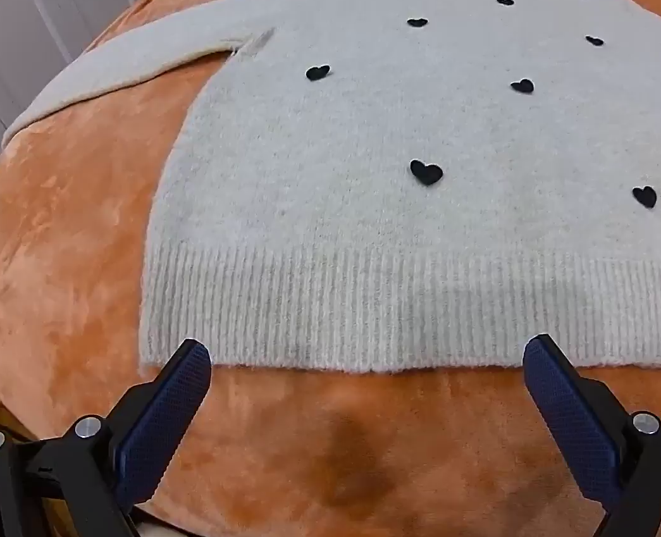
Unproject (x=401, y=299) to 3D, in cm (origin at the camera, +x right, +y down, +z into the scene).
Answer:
(3.4, 1.5, 18.9)

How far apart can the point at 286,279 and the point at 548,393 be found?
0.465ft

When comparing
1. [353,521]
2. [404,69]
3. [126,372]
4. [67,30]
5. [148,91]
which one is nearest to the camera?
[353,521]

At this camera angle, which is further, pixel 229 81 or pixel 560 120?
pixel 229 81

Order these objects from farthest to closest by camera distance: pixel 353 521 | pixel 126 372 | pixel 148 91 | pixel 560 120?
pixel 148 91
pixel 560 120
pixel 126 372
pixel 353 521

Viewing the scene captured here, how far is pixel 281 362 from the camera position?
185mm

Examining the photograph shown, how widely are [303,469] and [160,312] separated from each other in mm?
109

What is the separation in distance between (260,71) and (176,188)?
0.428ft

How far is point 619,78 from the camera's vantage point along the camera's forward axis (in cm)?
24.4

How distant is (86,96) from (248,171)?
0.920 ft

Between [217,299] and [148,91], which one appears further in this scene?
[148,91]

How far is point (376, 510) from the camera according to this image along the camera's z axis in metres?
0.151

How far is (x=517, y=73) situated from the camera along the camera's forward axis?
0.848ft

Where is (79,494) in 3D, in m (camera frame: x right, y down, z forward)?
(-0.045, 0.040, 0.050)

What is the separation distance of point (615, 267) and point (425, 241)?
4.32 inches

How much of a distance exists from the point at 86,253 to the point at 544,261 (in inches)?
11.42

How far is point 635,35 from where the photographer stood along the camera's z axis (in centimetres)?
27.7

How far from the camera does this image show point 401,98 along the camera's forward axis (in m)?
0.256

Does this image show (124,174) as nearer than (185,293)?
No

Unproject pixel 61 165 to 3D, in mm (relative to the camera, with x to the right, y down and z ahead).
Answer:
(-258, -90, 299)

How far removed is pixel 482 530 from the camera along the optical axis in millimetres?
137

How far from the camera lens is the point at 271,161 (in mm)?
243

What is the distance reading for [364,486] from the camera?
156 millimetres
